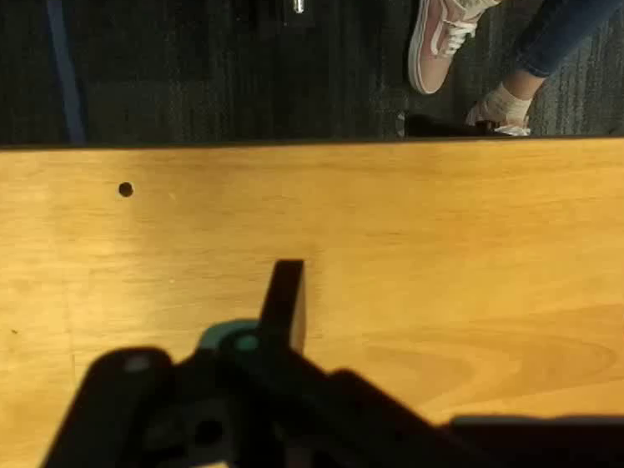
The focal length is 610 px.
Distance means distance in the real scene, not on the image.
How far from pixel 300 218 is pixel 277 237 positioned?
0.020m

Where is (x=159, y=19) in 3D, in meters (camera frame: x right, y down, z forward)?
(-0.256, -0.363, 1.049)

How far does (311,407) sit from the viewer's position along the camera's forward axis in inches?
3.55

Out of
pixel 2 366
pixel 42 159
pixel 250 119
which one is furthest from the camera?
pixel 250 119

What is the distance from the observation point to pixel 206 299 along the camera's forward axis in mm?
424

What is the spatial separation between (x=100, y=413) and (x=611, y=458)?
76 millimetres

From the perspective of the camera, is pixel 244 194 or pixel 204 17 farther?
pixel 204 17

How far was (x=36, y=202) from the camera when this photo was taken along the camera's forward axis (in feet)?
1.251

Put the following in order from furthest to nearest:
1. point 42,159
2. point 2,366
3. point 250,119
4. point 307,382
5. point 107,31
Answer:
point 250,119 > point 107,31 > point 2,366 > point 42,159 > point 307,382

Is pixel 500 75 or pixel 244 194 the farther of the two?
pixel 500 75

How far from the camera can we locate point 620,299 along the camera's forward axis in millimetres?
509

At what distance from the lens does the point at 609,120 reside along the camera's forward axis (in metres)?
1.319

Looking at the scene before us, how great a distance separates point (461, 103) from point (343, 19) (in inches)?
11.72

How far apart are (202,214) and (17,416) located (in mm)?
178

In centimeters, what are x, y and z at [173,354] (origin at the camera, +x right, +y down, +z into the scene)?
(-9.4, 8.3, 43.1)

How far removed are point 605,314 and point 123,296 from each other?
0.387m

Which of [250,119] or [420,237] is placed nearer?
[420,237]

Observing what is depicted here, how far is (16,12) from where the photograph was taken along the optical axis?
100.2 cm

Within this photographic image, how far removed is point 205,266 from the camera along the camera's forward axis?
418 millimetres

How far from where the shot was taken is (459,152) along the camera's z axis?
43.6 centimetres

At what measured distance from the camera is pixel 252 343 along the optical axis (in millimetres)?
116

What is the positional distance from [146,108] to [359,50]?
402 mm

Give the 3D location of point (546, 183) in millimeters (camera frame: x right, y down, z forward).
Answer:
(181, -39, 459)
